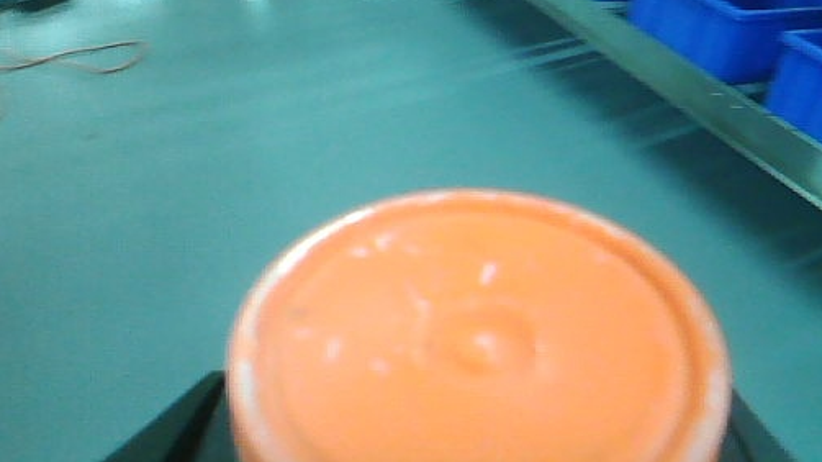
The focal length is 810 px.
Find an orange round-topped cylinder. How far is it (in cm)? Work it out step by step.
Position in the image: (478, 357)
Endpoints: (230, 404), (729, 404)
Apparent span = 729 - 230 = 499 px
Real span ~ 5.1 cm
Depth = focal length * real span / apparent span = 810 * 5.1 / 499 = 8.3 cm
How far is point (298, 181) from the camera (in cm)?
200.1
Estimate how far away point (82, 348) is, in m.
1.53
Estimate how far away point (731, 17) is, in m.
1.67
